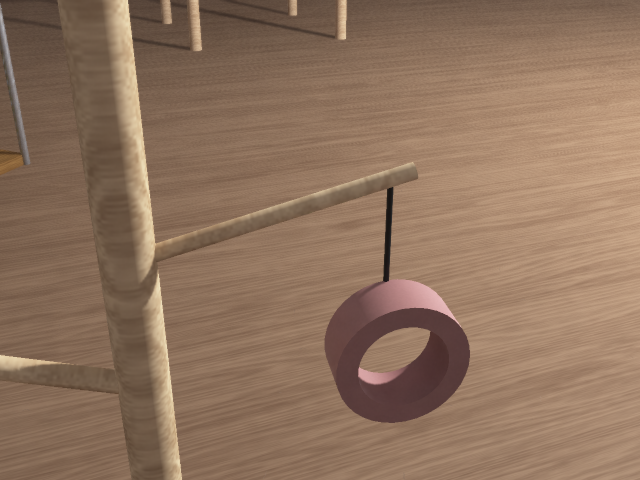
### is the roll of tape at (406, 383) over 0.03 meters wide
Reply YES or NO.
YES

### What's the range from the camera to the roll of tape at (406, 383)? Roughly is fine. Tell me briefly.
From the lens, the roll of tape at (406, 383) is about 0.26 meters away.

